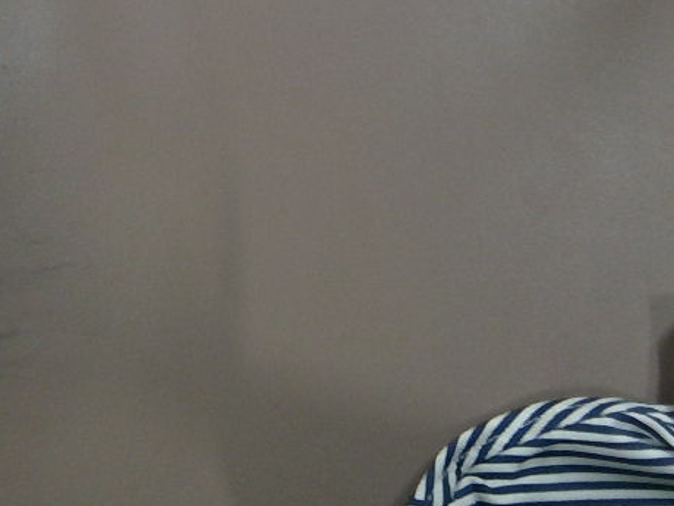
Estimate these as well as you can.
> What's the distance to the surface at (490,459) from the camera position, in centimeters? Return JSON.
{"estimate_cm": 25.5}
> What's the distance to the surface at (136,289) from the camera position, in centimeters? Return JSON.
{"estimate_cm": 27.1}
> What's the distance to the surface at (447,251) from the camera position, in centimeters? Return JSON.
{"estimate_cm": 28.2}
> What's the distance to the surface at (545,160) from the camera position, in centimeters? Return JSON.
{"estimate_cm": 29.4}
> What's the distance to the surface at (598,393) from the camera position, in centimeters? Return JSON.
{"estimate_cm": 27.1}
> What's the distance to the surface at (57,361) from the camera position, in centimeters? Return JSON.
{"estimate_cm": 26.1}
